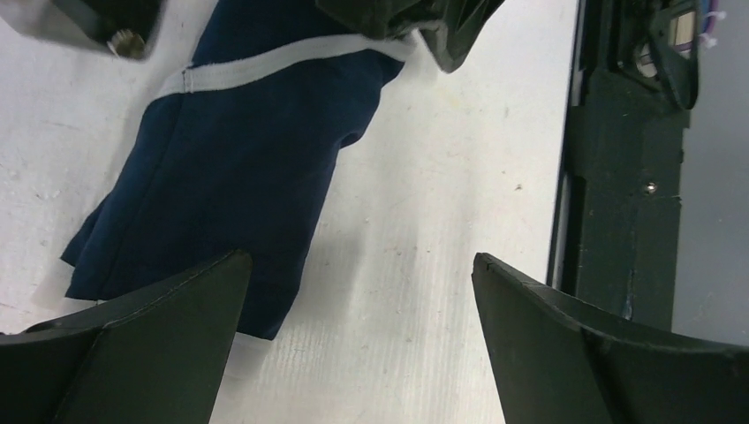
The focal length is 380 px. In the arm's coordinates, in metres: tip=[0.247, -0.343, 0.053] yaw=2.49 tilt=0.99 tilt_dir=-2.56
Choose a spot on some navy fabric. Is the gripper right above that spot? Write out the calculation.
Navy fabric: pixel (219, 190)
Spot straight below the gripper: (320, 252)
Offset right in the picture ≈ -0.049 m
Offset up in the picture ≈ 0.027 m
Picture right, in the arm's axes = (cos(yaw), sin(yaw)) = (cos(2.49), sin(2.49)) = (-0.795, 0.606)
Picture up, in the arm's axes = (-sin(yaw), cos(yaw)) = (-0.606, -0.795)
Move = offset right × picture right + offset up × picture up = -0.049 × (-0.795, 0.606) + 0.027 × (-0.606, -0.795) = (0.023, -0.051) m
Target = tip + move = (0.247, -0.343) + (0.023, -0.051) = (0.270, -0.394) m
Length of the move = √(0.023² + (-0.051)²) = 0.056 m
Lined up (within 0.02 m)? 0.056 ≥ 0.02, so no
